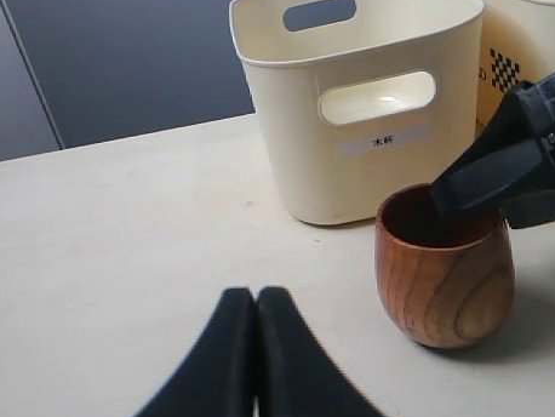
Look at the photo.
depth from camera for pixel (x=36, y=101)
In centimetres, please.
Roughly 107.1 centimetres
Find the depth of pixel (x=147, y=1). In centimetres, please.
Roughly 99.8 centimetres
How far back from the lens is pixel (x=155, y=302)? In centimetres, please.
Roughly 46.1 centimetres
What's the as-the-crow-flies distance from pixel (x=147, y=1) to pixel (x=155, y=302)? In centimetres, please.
Roughly 69.8 centimetres
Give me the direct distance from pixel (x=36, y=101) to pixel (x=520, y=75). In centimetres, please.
Roughly 85.8 centimetres
